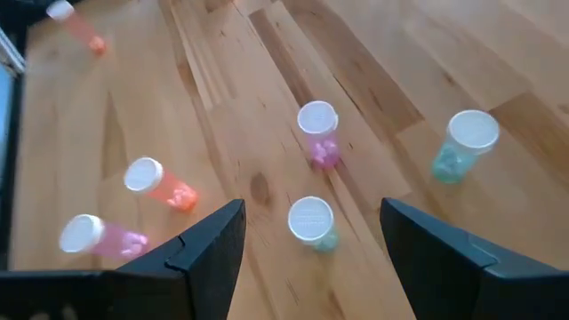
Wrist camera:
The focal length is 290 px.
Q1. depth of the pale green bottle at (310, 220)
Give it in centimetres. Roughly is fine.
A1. It's 17 cm away.

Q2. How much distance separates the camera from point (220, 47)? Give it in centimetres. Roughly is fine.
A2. Somewhere near 34 cm.

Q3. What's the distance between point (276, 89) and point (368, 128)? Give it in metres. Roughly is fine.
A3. They're about 0.10 m apart.

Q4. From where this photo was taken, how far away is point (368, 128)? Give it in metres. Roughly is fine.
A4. Estimated at 0.25 m.

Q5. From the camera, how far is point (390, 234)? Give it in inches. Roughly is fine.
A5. Its depth is about 4 in.

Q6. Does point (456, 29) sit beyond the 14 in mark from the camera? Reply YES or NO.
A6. NO

